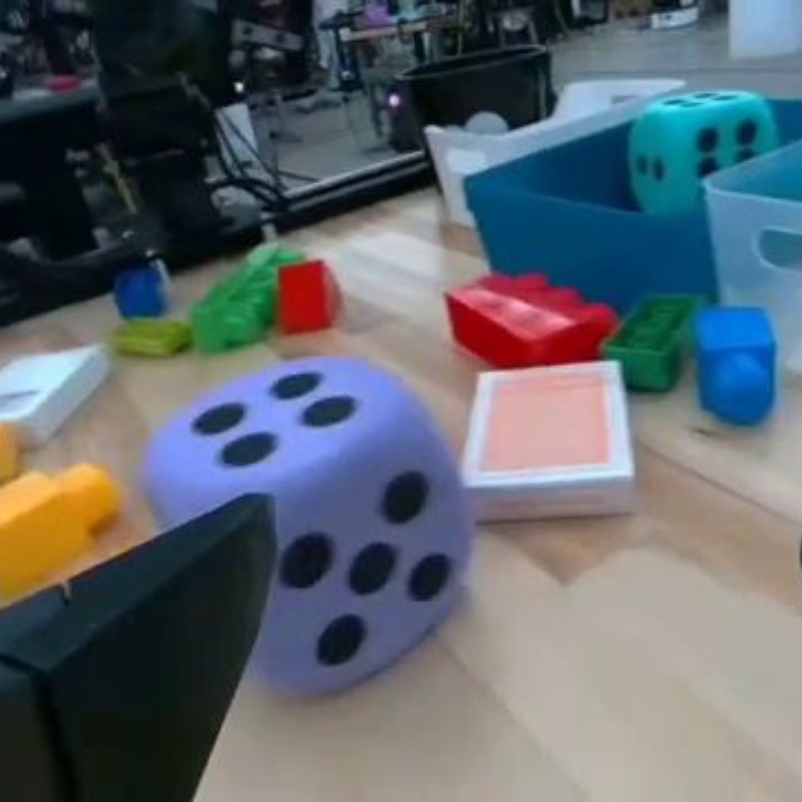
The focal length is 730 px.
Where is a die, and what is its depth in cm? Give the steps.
Pixel: (700, 132)
Edges: (629, 161), (777, 137)
Apparent span = √((777 − 629)² + (161 − 137)²) = 150 px
Real span ≈ 10.4 cm
Depth = focal length × real span ÷ apparent span = 730 × 10.4 ÷ 150 = 50.6 cm
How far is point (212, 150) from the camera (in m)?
0.66
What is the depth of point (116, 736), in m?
0.07
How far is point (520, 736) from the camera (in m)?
0.20
